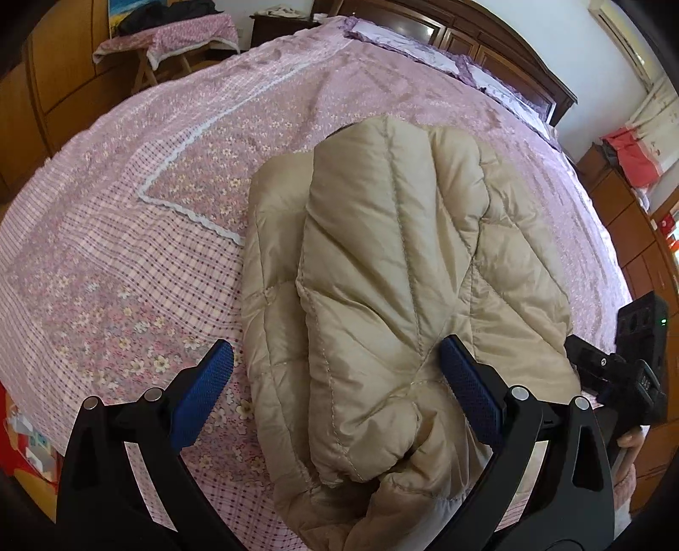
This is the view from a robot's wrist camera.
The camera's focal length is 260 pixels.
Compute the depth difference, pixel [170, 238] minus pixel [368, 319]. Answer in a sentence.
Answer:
Seen from the camera, pixel [170, 238] lies further off than pixel [368, 319] by about 78 millimeters.
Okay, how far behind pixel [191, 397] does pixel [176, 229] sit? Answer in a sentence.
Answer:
The offset in depth of pixel [176, 229] relative to pixel [191, 397] is 114 millimeters.
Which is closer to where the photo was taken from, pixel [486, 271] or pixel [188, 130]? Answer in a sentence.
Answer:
Of pixel [486, 271] and pixel [188, 130], the camera is closer to pixel [486, 271].
